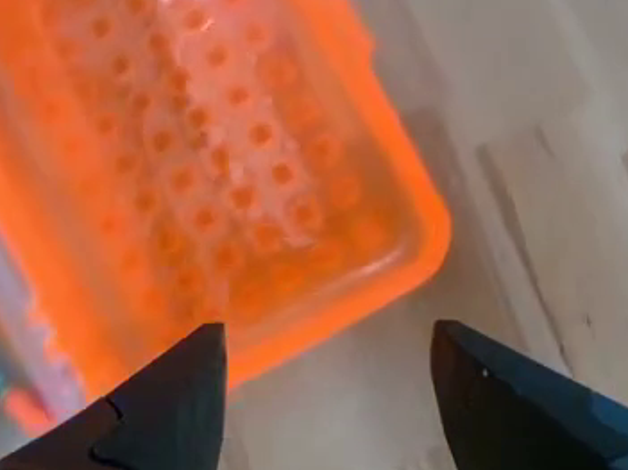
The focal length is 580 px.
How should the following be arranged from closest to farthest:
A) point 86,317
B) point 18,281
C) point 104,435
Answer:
1. point 104,435
2. point 18,281
3. point 86,317

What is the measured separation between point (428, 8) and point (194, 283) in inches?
5.38

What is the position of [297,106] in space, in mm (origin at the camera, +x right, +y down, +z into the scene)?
(-6, -49, 222)

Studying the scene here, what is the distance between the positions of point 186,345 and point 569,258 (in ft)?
0.554

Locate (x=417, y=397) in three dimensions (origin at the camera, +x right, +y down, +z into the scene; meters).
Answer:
(0.038, 0.061, 0.218)

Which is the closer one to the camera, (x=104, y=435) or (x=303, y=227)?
(x=104, y=435)

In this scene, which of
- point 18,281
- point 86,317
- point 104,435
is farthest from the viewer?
point 86,317

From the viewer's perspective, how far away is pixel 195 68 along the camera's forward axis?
225 mm

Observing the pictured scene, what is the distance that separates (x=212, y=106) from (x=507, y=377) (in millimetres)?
172

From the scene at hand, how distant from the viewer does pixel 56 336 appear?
0.629 feet

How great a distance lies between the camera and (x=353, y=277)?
0.218m

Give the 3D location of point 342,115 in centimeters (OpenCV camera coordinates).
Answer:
(1.0, -4.5, 22.1)

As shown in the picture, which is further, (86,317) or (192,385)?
(86,317)

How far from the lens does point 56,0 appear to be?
0.228 m

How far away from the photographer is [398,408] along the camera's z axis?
0.716ft

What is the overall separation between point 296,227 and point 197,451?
14.5 cm

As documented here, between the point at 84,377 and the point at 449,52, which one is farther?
the point at 449,52

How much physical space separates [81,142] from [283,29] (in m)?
0.091

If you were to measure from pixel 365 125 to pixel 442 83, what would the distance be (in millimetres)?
33

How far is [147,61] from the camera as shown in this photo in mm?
226

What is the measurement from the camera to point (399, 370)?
218 mm

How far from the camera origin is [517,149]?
21.8 centimetres

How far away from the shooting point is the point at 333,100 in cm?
22.1
